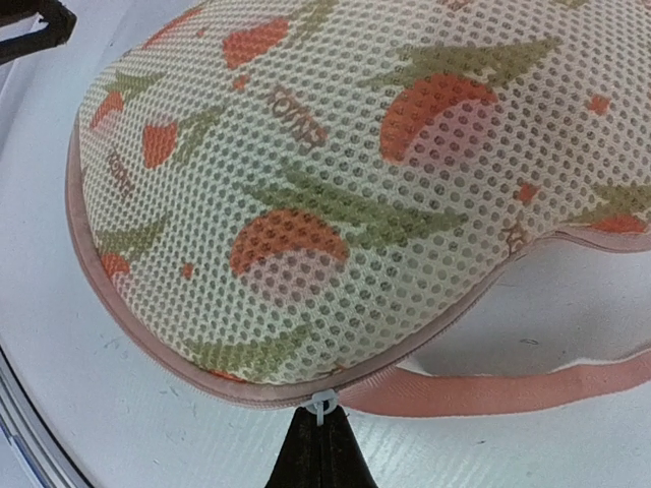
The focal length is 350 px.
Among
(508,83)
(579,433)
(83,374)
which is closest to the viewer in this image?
(508,83)

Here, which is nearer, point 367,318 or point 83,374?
point 367,318

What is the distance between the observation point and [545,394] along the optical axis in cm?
10.4

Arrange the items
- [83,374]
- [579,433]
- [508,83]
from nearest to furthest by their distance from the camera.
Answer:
[508,83]
[579,433]
[83,374]

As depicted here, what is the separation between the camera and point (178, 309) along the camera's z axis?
0.09 m

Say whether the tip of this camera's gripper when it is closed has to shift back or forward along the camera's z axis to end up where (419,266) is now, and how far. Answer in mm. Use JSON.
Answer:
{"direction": "back", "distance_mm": 18}

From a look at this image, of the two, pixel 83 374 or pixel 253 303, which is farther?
pixel 83 374

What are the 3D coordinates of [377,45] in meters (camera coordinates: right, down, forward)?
(0.015, -0.051, 0.079)

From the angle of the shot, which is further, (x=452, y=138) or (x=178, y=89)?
(x=178, y=89)

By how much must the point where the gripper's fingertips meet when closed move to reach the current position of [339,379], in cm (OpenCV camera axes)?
(0.4, -1.9, -1.4)

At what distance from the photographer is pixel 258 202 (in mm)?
86

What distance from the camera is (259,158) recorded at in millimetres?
87

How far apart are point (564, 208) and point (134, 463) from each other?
0.26 meters

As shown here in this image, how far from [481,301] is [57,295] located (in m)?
0.28

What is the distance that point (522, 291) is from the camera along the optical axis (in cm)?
11.3

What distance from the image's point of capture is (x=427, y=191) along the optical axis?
7.6 centimetres

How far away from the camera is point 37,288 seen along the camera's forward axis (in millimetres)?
229

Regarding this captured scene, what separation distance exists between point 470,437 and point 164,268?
0.13 m

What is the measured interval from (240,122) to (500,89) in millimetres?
69

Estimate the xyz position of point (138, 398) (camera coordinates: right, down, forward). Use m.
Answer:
(-0.106, 0.090, 0.174)

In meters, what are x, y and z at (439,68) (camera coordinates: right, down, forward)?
(0.030, -0.044, 0.075)

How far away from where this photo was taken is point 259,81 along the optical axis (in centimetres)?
9.0

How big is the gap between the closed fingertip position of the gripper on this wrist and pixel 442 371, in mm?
53

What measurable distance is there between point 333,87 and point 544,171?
0.185 feet

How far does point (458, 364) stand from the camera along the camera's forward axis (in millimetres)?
118

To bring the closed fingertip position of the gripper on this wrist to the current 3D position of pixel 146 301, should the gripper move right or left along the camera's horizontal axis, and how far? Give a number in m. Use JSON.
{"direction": "left", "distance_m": 0.053}

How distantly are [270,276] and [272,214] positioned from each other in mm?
15
